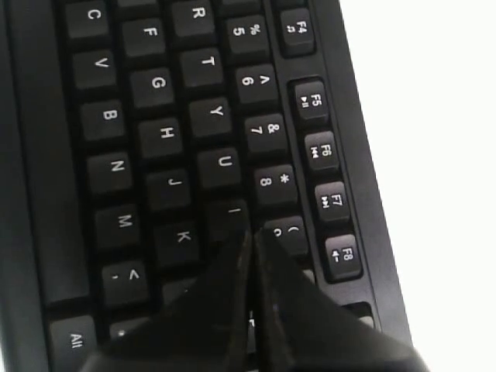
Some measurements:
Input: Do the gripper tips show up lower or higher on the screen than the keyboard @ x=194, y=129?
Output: In the photo, the gripper tips appear lower than the keyboard @ x=194, y=129.
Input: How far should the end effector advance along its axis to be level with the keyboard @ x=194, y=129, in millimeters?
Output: Approx. 34 millimeters.
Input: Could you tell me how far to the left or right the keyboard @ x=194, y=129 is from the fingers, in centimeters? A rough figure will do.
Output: From here, 2 centimeters left.
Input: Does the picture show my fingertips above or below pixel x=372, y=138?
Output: The fingertips appear below pixel x=372, y=138 in the picture.
